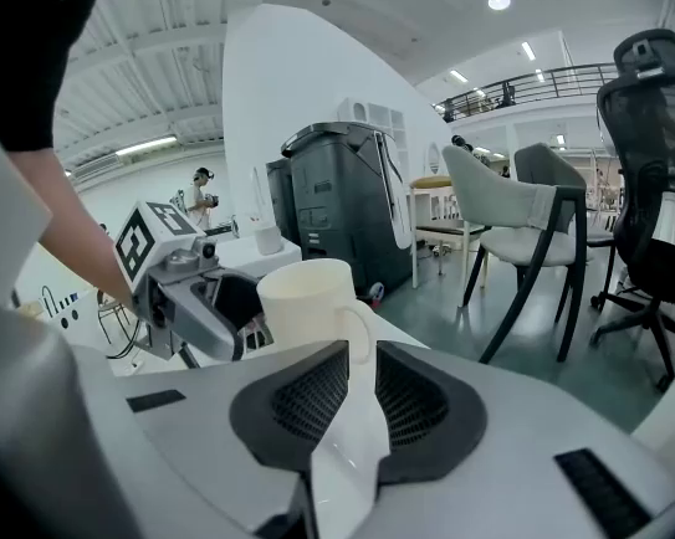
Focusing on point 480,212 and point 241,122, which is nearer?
point 480,212

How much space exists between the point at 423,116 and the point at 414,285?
133.05 inches

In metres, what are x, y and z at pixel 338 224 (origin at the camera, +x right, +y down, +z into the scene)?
(0.004, -0.232, 0.946)

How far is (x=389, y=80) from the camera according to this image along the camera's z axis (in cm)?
215.4

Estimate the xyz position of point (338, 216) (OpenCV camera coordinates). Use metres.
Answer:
(0.004, -0.267, 0.931)

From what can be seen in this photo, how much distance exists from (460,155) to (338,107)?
2.345m

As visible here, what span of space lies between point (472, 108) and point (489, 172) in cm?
627.8

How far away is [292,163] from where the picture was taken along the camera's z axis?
1111mm

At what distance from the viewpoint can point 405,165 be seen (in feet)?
7.935

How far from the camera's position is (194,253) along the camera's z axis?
0.599 ft

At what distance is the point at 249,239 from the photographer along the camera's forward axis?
1.008 m

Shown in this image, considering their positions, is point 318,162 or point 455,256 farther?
point 455,256

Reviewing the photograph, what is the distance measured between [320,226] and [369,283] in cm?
42.5

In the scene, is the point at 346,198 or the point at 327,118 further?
the point at 327,118

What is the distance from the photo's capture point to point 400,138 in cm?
226.5

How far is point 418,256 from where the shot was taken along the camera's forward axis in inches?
65.65

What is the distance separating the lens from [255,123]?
3.294 ft
